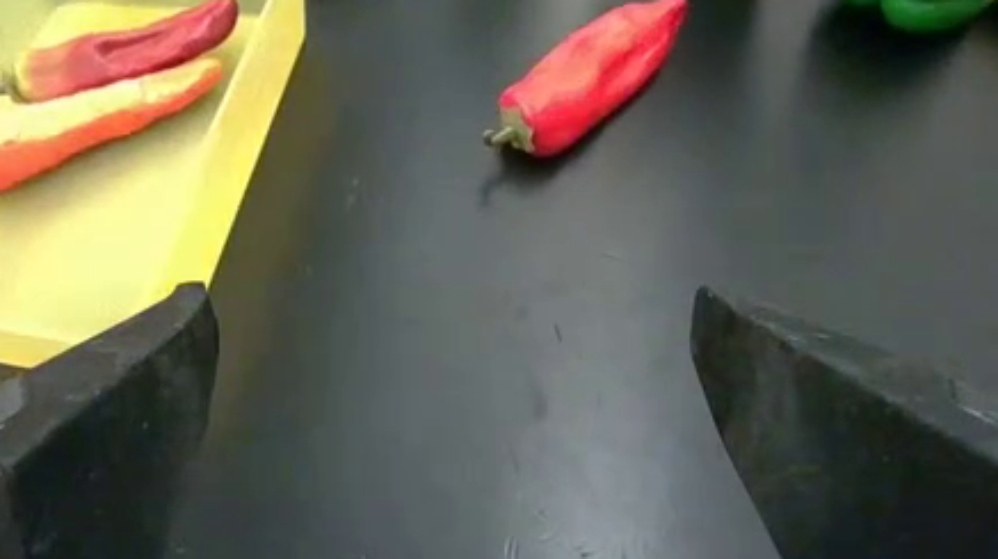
Does the carrot come after or before the image centre in a right-to-left scan? Answer in JSON.
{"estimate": "after"}

If the dark red pepper at (113, 49) were nudged toward the picture's centre line, which way would it travel, right or left? Answer in JSON.
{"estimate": "right"}

If you stood where the camera is, facing the same way, which way, right or left, would you turn your head to look straight at the dark red pepper at (113, 49)? Answer in JSON.
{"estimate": "left"}

